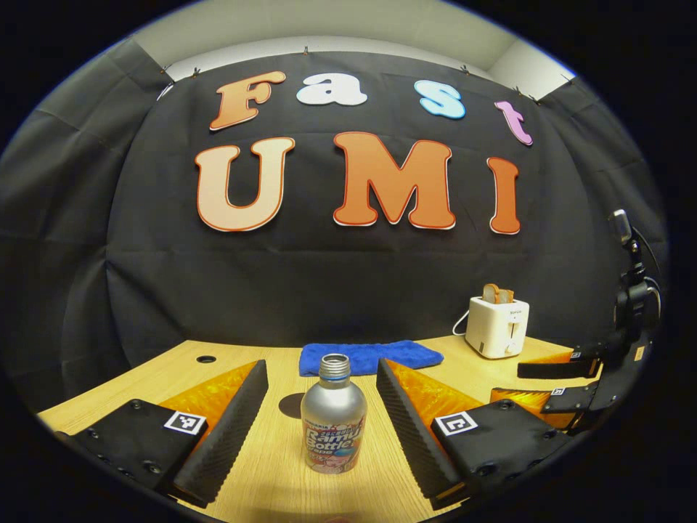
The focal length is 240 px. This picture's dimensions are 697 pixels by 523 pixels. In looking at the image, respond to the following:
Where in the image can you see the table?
(279, 465)

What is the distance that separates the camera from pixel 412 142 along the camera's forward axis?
1.866ft

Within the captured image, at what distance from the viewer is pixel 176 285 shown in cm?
50.5

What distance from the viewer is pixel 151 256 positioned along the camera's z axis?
0.481 meters

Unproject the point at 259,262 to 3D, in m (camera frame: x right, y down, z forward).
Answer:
(-0.217, 0.002, 0.541)

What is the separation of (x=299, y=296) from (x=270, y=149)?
0.440 metres

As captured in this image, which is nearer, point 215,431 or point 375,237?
point 215,431

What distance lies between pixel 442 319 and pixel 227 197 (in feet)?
2.332

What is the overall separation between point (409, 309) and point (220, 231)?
552mm

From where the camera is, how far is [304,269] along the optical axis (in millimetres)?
559

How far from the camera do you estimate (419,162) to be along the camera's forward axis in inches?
22.11

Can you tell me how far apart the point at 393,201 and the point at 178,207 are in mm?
573

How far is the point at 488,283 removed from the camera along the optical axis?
633mm

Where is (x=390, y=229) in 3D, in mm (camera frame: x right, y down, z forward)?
(106, -90, 574)

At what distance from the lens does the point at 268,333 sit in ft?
1.848

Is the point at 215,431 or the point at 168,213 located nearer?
the point at 215,431

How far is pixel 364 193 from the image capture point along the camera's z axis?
0.551 metres
